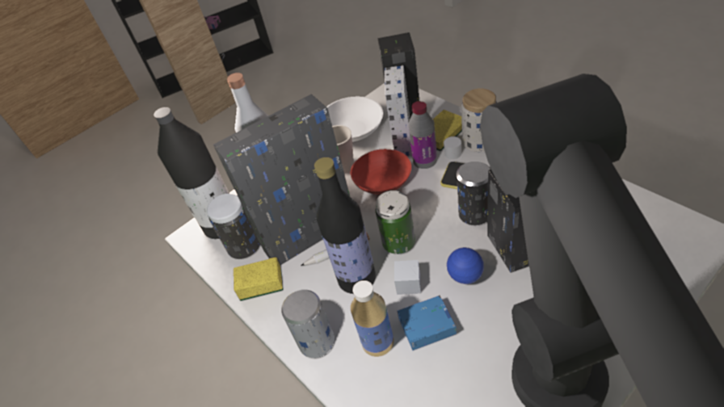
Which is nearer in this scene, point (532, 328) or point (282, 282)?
point (532, 328)

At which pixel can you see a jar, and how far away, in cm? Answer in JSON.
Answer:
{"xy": [233, 226], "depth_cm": 104.2}

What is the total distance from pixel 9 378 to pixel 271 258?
4.598ft

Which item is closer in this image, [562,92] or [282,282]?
[562,92]

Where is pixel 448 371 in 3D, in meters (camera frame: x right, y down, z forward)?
(0.141, 0.276, 0.883)

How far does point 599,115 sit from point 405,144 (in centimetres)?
68.8

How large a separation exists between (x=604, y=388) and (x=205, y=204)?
2.570 feet

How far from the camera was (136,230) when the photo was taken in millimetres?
2262

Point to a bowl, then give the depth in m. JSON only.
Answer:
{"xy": [380, 171], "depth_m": 1.226}

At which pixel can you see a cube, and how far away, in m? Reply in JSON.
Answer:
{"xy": [407, 277], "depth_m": 0.969}

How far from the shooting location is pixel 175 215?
2.29m

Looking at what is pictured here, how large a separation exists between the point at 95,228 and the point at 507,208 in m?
1.98

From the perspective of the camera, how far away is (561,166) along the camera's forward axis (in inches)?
21.59

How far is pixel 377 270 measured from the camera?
1.04 m

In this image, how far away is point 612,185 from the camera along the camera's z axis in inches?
20.96

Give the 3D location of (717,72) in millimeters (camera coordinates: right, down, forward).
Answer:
(1554, -573, 2355)

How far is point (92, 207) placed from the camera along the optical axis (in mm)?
2406

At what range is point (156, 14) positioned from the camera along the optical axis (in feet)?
7.54

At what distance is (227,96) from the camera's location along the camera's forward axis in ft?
8.97

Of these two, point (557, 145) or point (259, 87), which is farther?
point (259, 87)

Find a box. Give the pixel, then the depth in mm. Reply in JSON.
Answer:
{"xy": [283, 174], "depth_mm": 959}
